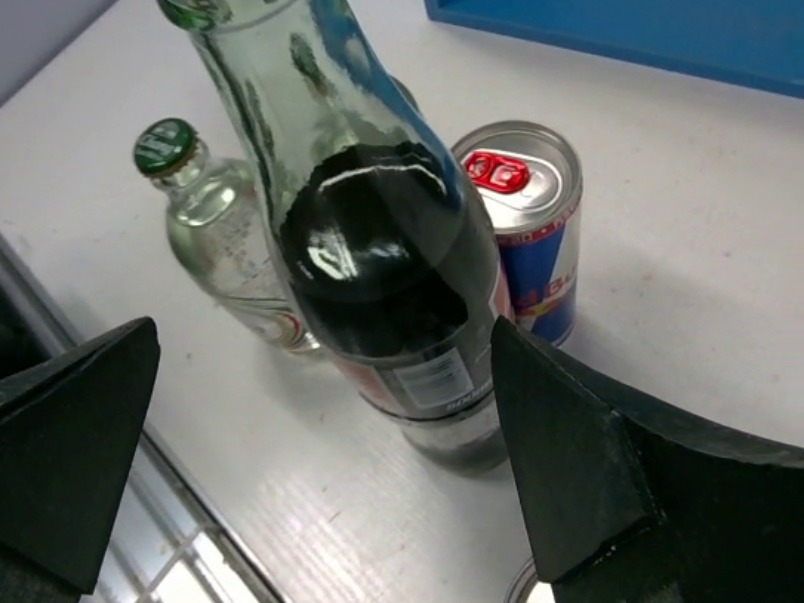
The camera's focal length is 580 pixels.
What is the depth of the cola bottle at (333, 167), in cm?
14.1
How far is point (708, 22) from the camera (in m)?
0.366
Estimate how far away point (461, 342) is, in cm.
15.4
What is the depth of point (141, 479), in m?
0.344
